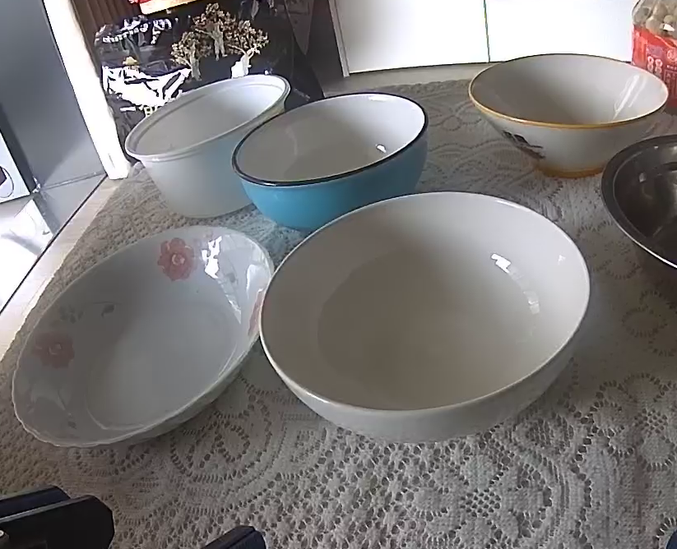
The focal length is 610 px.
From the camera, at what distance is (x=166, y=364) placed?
1.284 feet

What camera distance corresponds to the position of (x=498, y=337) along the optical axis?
0.335 meters

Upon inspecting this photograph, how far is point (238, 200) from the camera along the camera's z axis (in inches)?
20.40

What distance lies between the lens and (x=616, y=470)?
0.846 ft

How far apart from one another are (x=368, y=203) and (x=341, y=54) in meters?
1.617

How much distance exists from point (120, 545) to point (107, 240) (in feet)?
1.071

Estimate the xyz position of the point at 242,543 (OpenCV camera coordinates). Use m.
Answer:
(-0.022, 0.054, 0.117)

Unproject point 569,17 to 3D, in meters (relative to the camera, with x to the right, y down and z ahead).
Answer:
(0.636, -0.791, 1.623)

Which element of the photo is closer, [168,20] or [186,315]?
[186,315]

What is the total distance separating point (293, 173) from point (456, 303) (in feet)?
0.629

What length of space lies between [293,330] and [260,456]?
0.071 m

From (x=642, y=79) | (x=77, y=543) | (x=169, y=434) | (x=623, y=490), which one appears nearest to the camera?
(x=77, y=543)

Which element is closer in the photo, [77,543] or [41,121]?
[77,543]

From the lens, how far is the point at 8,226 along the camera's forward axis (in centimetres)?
180.4

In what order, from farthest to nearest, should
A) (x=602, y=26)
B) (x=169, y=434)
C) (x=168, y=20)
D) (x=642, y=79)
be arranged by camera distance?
(x=602, y=26) → (x=168, y=20) → (x=642, y=79) → (x=169, y=434)

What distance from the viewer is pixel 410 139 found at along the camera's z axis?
0.442 meters

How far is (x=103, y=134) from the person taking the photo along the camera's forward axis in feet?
5.410

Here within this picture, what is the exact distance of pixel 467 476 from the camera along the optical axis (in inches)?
11.01

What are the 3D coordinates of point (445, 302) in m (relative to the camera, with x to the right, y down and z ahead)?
(0.062, 0.016, 0.355)

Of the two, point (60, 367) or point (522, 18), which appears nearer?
point (60, 367)

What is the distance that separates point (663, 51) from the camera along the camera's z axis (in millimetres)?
493

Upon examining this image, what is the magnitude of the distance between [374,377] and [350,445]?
4.2 cm

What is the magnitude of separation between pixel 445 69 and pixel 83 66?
1058 millimetres
